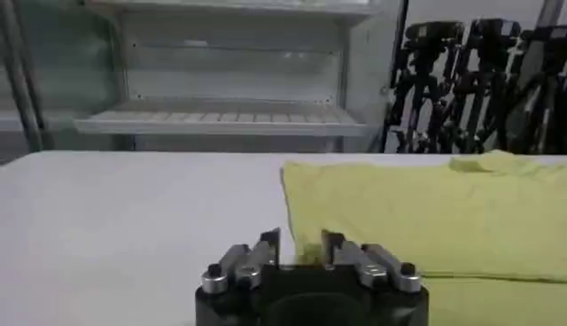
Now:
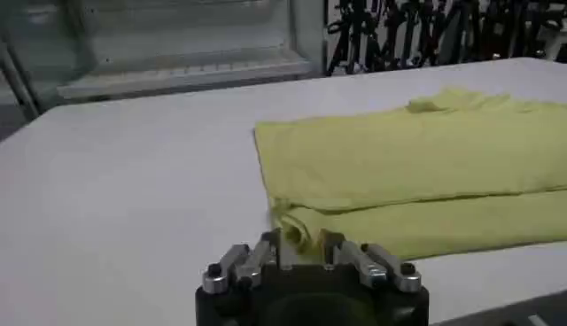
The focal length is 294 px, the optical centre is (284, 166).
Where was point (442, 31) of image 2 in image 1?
[514, 106]
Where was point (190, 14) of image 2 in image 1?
[234, 59]
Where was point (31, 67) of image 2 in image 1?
[49, 96]
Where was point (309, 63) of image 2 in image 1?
[361, 126]
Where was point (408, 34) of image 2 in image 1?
[476, 104]
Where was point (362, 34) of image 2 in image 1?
[427, 99]
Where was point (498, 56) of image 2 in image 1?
out of view
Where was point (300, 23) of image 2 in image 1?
[355, 80]
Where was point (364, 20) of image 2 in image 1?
[428, 85]
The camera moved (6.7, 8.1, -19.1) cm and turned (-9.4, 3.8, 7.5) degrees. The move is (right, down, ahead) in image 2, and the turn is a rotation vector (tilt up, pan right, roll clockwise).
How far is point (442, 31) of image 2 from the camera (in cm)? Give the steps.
In image 1: (514, 106)
Lens distortion: small
With the camera's turn undone = (514, 106) rotated by (9.4, -3.8, -7.5) degrees = (483, 29)
Parallax in x = 483 - 442 = 41 px
Pixels from centre = 483 - 284 = 199 px
Depth = (focal length * move right - pixels from centre * move ahead) / parallax = (294 * 6.7 - 199 * (-19.1)) / 41 = (1969.8 - (-3800.9)) / 41 = 5770.7 / 41 = 140.7 cm
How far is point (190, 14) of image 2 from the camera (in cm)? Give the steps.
In image 1: (234, 59)
Lens distortion: small
With the camera's turn undone = (234, 59) rotated by (9.4, -3.8, -7.5) degrees = (191, 8)
Parallax in y = 8 - 14 = -6 px, too small to triangulate
Estimated depth ~ 126.2 cm
